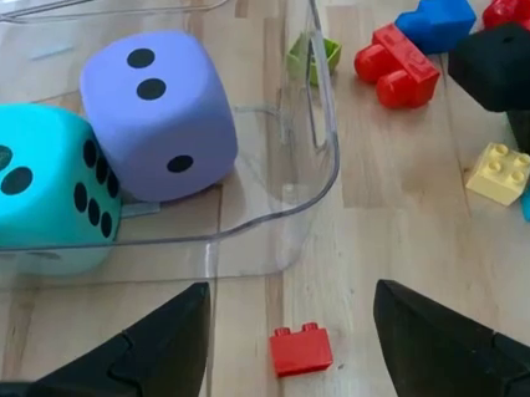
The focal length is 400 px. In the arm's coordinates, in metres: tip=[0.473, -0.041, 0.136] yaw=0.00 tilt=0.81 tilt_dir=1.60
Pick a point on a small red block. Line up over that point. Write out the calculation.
Small red block: pixel (301, 351)
Where the gripper would land: (286, 361)
Offset right in the picture ≈ 0.009 m
Offset up in the picture ≈ 0.005 m
Picture right, in the arm's axes = (cos(yaw), sin(yaw)) = (cos(0.00), sin(0.00)) = (1.000, 0.000)
Picture up, in the arm's axes = (-sin(yaw), cos(yaw)) = (0.000, 1.000)
Move = offset right × picture right + offset up × picture up = 0.009 × (1.000, 0.000) + 0.005 × (0.000, 1.000) = (0.009, 0.005) m
Goal = tip + move = (0.473, -0.041) + (0.009, 0.005) = (0.482, -0.036) m
Length of the move = √(0.009² + 0.005²) = 0.010 m
Lined up before the move (within 0.02 m)? 0.010 < 0.02, so yes
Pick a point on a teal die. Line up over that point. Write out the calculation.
Teal die: pixel (13, 186)
Where the gripper would land: (286, 361)
Offset right in the picture ≈ -0.139 m
Offset up in the picture ≈ 0.079 m
Picture right, in the arm's axes = (cos(yaw), sin(yaw)) = (cos(0.00), sin(0.00)) = (1.000, 0.000)
Picture up, in the arm's axes = (-sin(yaw), cos(yaw)) = (0.000, 1.000)
Move = offset right × picture right + offset up × picture up = -0.139 × (1.000, 0.000) + 0.079 × (0.000, 1.000) = (-0.139, 0.079) m
Goal = tip + move = (0.473, -0.041) + (-0.139, 0.079) = (0.334, 0.038) m
Length of the move = √((-0.139)² + 0.079²) = 0.160 m
Lined up before the move (within 0.02 m)? 0.160 ≥ 0.02, so no
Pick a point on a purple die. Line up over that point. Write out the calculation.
Purple die: pixel (158, 113)
Where the gripper would land: (286, 361)
Offset right in the picture ≈ -0.068 m
Offset up in the picture ≈ 0.125 m
Picture right, in the arm's axes = (cos(yaw), sin(yaw)) = (cos(0.00), sin(0.00)) = (1.000, 0.000)
Picture up, in the arm's axes = (-sin(yaw), cos(yaw)) = (0.000, 1.000)
Move = offset right × picture right + offset up × picture up = -0.068 × (1.000, 0.000) + 0.125 × (0.000, 1.000) = (-0.068, 0.125) m
Goal = tip + move = (0.473, -0.041) + (-0.068, 0.125) = (0.405, 0.084) m
Length of the move = √((-0.068)² + 0.125²) = 0.142 m
Lined up before the move (within 0.02 m)? 0.142 ≥ 0.02, so no
